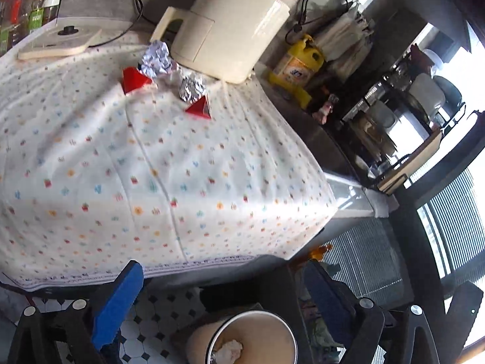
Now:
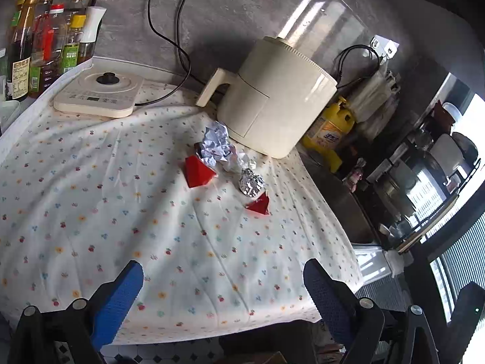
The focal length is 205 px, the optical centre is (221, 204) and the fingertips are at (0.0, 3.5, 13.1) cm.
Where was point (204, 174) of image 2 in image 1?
[139, 80]
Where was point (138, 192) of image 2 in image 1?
[75, 100]
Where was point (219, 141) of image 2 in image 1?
[158, 55]
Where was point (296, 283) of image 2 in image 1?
[239, 183]
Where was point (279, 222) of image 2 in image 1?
[223, 126]
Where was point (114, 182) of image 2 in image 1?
[56, 96]
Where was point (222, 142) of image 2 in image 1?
[160, 55]
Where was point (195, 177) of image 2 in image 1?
[130, 83]
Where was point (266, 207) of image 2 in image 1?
[205, 109]
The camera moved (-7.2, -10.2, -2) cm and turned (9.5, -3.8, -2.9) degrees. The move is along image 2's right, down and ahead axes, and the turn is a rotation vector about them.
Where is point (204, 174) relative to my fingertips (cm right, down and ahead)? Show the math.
Same point in image 1: (139, 80)
Lens distortion: too large to triangulate
Estimated depth ≈ 29.9 cm
Right of the camera = (x - centre x) * depth / focal length = (204 - 221) * 29.9 / 205 = -2.5 cm
Down from the camera = (y - centre y) * depth / focal length = (174 - 204) * 29.9 / 205 = -4.4 cm
Offset = (right, down, depth) - fingertips = (-2.5, -4.4, 29.9) - (0.0, 3.5, 13.1) = (-2.5, -7.9, 16.8) cm
If I closed now, would that point be between the fingertips? no
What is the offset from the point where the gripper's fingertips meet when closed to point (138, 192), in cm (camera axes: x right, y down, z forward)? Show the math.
Same point in image 1: (75, 100)
Lens distortion: too large to triangulate
Estimated depth ≈ 25.5 cm
Right of the camera ≈ -11.0 cm
Down from the camera ≈ -1.6 cm
Offset = (right, down, depth) - fingertips = (-11.0, -1.6, 25.5) - (0.0, 3.5, 13.1) = (-11.0, -5.1, 12.4) cm
If I closed now, would that point be between the fingertips? no
